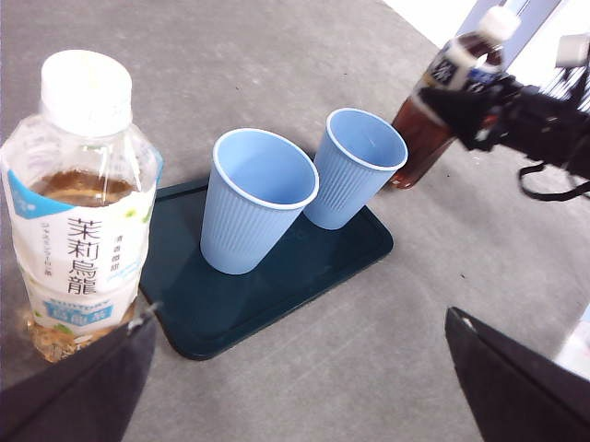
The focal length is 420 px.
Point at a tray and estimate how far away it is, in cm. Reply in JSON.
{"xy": [214, 308], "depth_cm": 34.7}
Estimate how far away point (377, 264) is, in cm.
45.4
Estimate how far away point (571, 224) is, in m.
0.671
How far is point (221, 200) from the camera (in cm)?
30.5
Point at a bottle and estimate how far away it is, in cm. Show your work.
Pixel: (80, 169)
Opposite edges: (9, 214), (155, 190)
Size in the image = √((155 - 9)² + (214 - 190)²) = 148 px
Real size ≈ 6.3 cm
Distance from the camera = focal length × real size / size in the image = 420 × 6.3 / 148 = 17.9 cm
